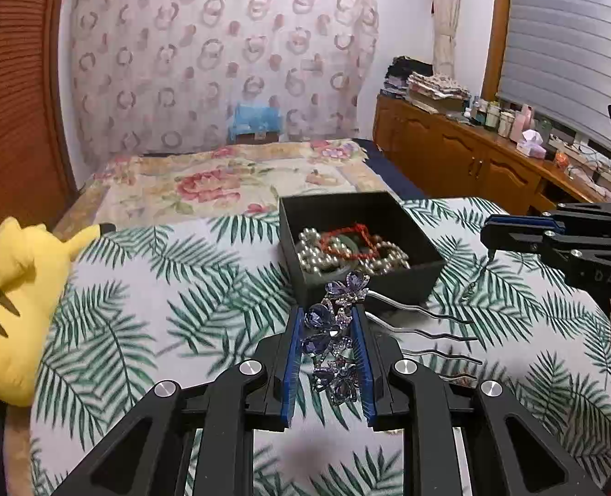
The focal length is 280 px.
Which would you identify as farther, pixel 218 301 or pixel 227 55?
pixel 227 55

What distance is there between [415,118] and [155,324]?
6.369 ft

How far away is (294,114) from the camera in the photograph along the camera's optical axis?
1951 millimetres

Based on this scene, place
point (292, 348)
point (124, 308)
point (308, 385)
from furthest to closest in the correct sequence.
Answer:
point (124, 308)
point (308, 385)
point (292, 348)

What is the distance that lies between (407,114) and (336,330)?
79.43 inches

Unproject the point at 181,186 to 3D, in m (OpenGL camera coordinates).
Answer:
(-0.504, 0.243, -1.044)

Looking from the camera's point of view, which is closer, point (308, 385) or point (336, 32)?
point (308, 385)

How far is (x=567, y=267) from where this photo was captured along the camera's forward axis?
102mm

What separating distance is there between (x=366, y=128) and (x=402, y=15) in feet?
3.503

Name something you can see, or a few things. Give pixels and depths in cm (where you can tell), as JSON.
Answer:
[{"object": "cloth", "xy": [168, 298], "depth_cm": 25.1}, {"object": "hair comb", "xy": [334, 335], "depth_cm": 12.0}, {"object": "floral bedspread", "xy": [218, 179], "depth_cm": 110.3}, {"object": "ring-patterned curtain", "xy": [218, 51]}, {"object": "wooden cabinet", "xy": [457, 155], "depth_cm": 138.2}, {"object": "yellow plush toy", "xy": [12, 298]}]

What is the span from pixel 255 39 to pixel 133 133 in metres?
1.092

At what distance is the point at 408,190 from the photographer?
3.638 ft

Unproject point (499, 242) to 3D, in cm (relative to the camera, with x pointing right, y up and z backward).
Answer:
(12.5, 0.3, -15.1)

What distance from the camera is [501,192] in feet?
3.720

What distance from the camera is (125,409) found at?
15.9 centimetres

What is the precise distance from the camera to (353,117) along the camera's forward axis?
204.3 cm

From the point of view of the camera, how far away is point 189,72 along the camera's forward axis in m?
1.551

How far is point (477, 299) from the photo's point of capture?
26.5cm
